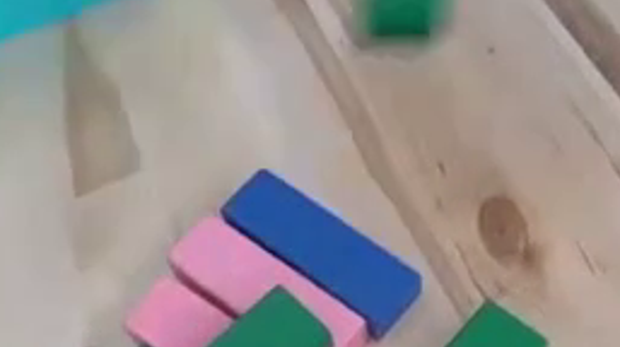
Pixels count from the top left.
<question>whats closer to the camera the spot at (75, 10) or the spot at (413, 285)</question>
<answer>the spot at (413, 285)</answer>
<question>camera to the spot at (585, 34) distance pls
Roughly is fine.</question>
<answer>13 inches</answer>
<question>the spot at (22, 59) or the spot at (331, 208) nearer to camera</question>
<answer>the spot at (331, 208)</answer>
<question>Depth estimate for the spot at (529, 295), please. Roughly is fine.</question>
<answer>11 inches</answer>
<question>Estimate depth: the spot at (382, 97). Roughly is fine.</question>
<answer>13 inches</answer>
<question>Estimate the distance that separates the spot at (382, 97) and the spot at (413, 285). Roughly is fine.</question>
<answer>4 inches</answer>
<question>Could you work out the distance between the spot at (585, 34) and the spot at (331, 208)? Roughly is fine.</question>
<answer>5 inches</answer>
